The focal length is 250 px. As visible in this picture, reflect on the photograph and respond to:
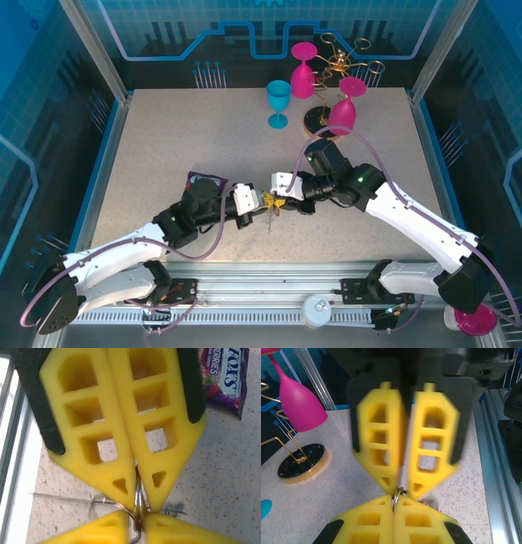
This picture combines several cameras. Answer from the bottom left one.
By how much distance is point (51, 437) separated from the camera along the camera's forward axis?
0.076 meters

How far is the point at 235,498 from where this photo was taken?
0.329 meters

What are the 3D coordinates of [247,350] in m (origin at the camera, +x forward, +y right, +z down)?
(0.400, 0.193, -0.157)

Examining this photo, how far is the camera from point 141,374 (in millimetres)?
87

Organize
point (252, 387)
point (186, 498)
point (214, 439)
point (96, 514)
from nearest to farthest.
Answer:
1. point (96, 514)
2. point (186, 498)
3. point (214, 439)
4. point (252, 387)

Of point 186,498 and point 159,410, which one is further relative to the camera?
point 186,498

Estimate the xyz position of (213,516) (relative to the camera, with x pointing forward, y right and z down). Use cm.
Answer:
(31.8, 10.3, 8.8)

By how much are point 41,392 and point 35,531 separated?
0.254 m

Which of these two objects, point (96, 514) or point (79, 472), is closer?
point (79, 472)

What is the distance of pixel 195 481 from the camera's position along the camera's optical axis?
328mm

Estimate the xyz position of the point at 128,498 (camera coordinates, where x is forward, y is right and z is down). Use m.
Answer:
(0.085, -0.001, 0.017)

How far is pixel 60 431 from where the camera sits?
7.6 centimetres

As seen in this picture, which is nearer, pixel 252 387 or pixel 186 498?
pixel 186 498

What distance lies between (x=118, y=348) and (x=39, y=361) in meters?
0.022

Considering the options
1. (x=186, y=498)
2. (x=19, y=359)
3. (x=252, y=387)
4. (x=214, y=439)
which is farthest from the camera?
(x=252, y=387)

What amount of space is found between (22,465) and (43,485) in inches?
1.42

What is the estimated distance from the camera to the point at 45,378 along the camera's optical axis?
70 mm

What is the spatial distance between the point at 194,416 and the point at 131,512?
0.128ft

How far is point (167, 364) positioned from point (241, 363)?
355mm

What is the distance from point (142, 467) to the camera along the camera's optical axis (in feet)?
0.267

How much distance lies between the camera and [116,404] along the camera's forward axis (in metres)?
0.074

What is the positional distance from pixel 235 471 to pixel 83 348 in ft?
1.047

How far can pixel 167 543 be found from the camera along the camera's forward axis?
7.3 cm
